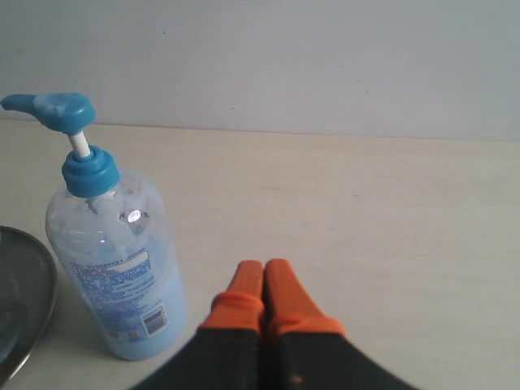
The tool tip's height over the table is 11 inches.
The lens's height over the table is 15 inches.
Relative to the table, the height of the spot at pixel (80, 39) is 6 inches.
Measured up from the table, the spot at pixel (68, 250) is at 6 inches.
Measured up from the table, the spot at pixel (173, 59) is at 5 inches.
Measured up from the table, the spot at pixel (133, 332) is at 2 inches.
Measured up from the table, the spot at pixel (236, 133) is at 0 inches.
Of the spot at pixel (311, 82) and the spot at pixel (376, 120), the spot at pixel (376, 120) is lower.
